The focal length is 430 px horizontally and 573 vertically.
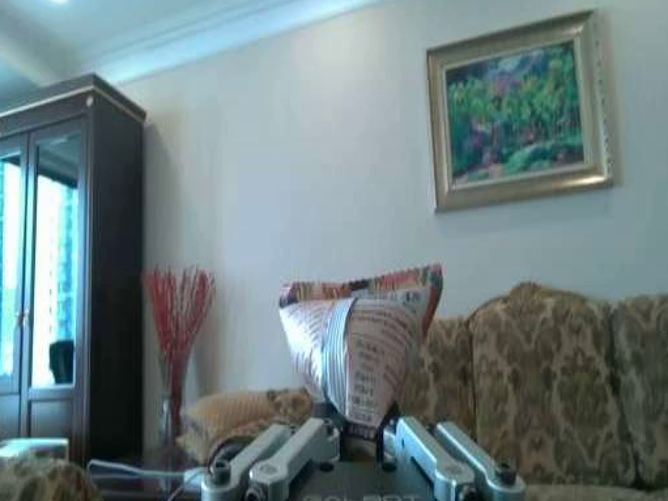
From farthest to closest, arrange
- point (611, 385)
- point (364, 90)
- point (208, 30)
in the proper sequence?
point (208, 30) > point (364, 90) > point (611, 385)

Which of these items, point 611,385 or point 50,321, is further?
point 50,321

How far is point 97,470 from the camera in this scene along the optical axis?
5.855 feet

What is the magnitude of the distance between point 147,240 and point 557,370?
7.546 ft

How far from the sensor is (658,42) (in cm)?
197.6

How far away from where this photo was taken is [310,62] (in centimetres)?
247.0

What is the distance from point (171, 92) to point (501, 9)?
196.6cm

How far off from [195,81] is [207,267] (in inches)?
35.45

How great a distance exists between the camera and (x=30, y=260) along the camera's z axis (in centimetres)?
232.8

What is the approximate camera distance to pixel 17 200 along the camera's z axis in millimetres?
2421

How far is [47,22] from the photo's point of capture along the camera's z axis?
2.716 meters

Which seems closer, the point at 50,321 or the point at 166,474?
the point at 166,474

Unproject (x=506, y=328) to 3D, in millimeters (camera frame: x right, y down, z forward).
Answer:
(708, 243, 1746)

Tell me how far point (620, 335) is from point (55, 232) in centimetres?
278.3

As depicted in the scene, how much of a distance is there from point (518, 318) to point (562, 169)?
0.649m

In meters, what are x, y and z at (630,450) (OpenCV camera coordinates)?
(1.056, 0.535, 1.496)

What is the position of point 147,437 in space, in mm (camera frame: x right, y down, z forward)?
(-1124, 841, 2478)

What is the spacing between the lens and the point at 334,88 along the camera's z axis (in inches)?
94.67

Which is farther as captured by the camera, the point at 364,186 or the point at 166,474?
the point at 364,186

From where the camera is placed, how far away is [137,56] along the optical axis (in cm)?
283.3

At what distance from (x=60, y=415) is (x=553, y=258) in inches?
100.15

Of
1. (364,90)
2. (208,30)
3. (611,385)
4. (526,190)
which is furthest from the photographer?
(208,30)

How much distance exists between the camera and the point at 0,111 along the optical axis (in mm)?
2497
